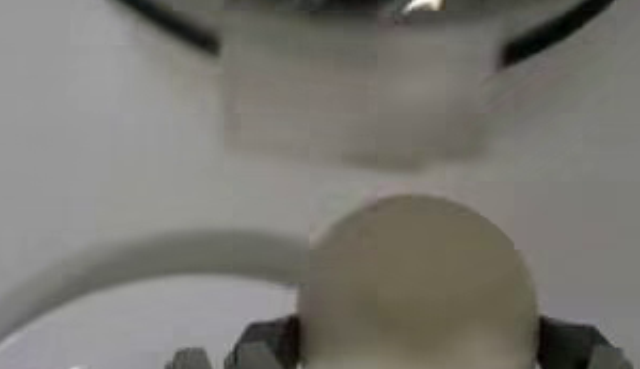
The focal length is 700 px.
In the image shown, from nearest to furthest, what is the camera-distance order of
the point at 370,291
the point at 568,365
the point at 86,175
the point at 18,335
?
the point at 568,365 < the point at 370,291 < the point at 18,335 < the point at 86,175

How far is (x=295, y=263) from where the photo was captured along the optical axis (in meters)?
0.399

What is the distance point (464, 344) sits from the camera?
21.9 centimetres

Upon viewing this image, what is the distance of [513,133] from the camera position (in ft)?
1.351

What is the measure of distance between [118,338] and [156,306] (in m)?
0.026

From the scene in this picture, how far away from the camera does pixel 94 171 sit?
401 millimetres

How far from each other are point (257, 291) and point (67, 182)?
0.125 m

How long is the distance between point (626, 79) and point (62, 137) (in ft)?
1.104

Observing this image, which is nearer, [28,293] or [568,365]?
[568,365]

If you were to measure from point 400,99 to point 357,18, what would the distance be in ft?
0.218

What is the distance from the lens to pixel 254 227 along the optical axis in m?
0.400

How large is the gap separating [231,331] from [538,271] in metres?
0.179

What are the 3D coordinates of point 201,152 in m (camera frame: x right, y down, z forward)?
(-0.066, -0.018, 0.405)

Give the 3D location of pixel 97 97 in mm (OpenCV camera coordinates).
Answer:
(-125, -50, 407)

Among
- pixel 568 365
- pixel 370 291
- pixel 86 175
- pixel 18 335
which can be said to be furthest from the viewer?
pixel 86 175

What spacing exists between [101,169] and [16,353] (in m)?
0.104

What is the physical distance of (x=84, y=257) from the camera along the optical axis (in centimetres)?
39.5

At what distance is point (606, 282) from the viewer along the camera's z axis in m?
0.402

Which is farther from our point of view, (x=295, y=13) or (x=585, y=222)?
(x=585, y=222)

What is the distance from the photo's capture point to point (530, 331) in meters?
0.223

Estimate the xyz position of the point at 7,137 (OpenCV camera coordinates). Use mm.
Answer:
(-172, -26, 402)

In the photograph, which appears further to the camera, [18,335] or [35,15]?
[35,15]

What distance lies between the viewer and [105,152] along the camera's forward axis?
0.403 meters
